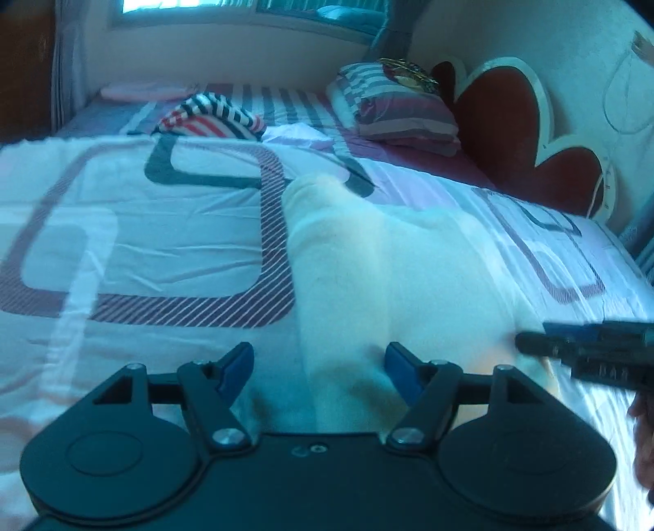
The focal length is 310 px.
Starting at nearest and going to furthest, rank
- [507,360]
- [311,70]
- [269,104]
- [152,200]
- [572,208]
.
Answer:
1. [507,360]
2. [152,200]
3. [572,208]
4. [269,104]
5. [311,70]

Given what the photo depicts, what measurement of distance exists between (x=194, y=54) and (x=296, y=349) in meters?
1.82

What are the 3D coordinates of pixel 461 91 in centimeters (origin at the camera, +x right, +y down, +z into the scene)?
(77.8, -102.0, 130.5)

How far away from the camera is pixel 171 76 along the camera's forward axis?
130.2 cm

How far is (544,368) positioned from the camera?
18.0 cm

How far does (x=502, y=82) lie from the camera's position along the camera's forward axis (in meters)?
1.03

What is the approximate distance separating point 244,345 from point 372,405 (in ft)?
0.22

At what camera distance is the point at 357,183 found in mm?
333

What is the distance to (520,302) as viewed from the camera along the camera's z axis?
0.21 meters

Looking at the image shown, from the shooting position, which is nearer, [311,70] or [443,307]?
[443,307]

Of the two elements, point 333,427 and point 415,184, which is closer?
point 333,427

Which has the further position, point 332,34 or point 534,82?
point 332,34

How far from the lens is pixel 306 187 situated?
0.23m

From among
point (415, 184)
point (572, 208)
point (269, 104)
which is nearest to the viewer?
point (415, 184)

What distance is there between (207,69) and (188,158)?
1.56 m

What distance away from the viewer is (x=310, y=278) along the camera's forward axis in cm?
18.2

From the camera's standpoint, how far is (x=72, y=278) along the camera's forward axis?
16.1 centimetres

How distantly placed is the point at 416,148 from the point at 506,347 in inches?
48.63

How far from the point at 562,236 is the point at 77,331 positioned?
0.69 metres

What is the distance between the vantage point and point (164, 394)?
8.8 cm

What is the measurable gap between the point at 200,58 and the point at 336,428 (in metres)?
1.86

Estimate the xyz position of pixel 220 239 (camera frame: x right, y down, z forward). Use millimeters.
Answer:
(-76, -29, 223)

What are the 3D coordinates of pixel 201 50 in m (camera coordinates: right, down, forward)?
(-0.655, -1.267, 1.253)
